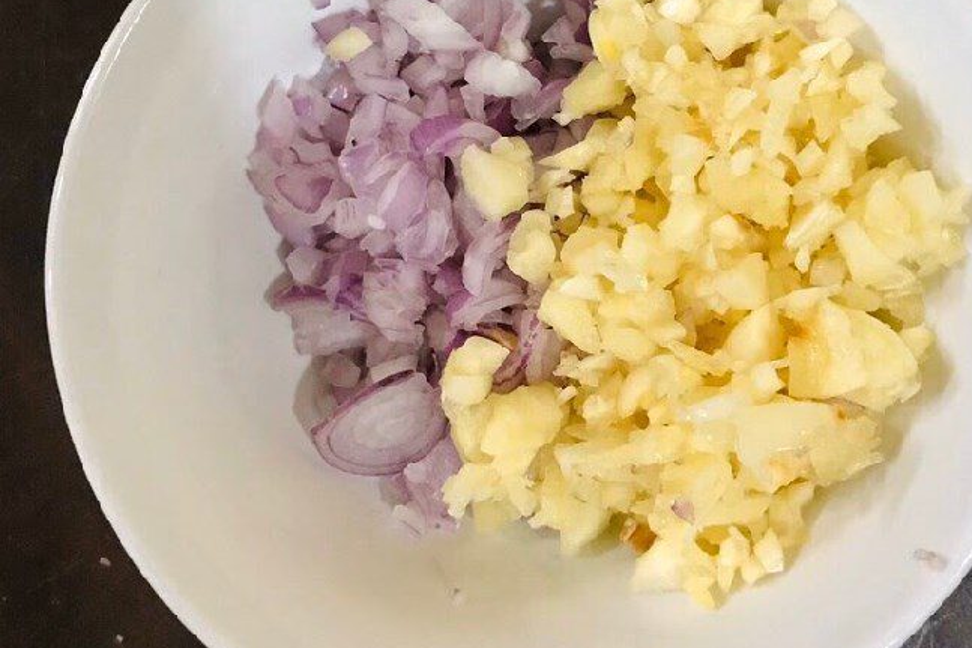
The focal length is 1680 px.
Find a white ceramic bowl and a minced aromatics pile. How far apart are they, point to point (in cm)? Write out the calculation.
White ceramic bowl: pixel (235, 357), depth ≈ 22.7 cm
Minced aromatics pile: pixel (607, 251), depth ≈ 21.0 cm
Gap across the image ≈ 5.2 cm
Depth gap = 22.7 − 21.0 = 1.7 cm
Distance = √(gap across the image² + depth gap²) = √(5.2² + 1.7²) = 5.5 cm
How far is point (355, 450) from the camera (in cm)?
22.4
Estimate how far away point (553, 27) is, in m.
0.23
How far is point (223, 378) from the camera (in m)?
0.22
